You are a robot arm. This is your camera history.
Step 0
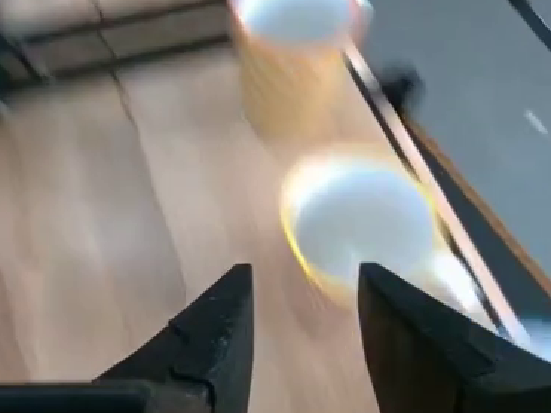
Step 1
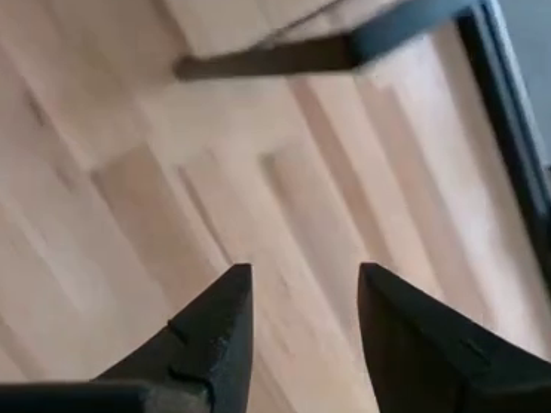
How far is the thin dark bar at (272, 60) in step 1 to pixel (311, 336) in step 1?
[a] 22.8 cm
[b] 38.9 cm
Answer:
a
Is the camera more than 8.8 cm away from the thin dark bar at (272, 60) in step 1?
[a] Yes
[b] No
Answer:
a
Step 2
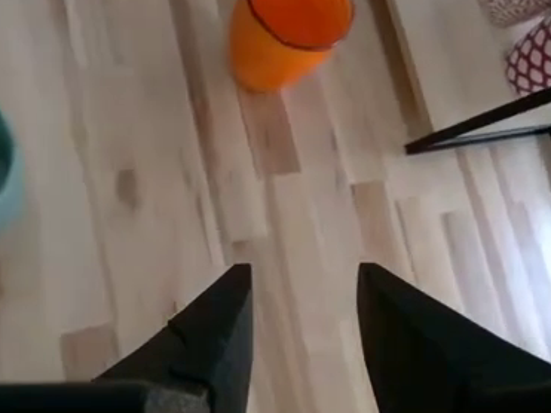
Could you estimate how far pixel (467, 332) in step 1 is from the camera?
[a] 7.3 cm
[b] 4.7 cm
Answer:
a
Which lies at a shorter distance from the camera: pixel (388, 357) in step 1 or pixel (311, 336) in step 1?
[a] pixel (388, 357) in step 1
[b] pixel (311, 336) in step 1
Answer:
a
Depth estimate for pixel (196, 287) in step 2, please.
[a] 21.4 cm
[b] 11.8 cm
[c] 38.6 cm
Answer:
c
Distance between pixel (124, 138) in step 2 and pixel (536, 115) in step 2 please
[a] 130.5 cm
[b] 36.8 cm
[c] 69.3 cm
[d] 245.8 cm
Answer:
b
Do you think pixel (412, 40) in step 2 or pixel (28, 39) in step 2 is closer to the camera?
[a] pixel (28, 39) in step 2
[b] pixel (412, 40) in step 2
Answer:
a
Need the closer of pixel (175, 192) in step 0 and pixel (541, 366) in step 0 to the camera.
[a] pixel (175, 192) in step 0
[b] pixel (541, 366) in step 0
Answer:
b
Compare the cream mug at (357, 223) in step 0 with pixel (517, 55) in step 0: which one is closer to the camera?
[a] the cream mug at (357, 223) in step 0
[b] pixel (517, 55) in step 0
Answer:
a
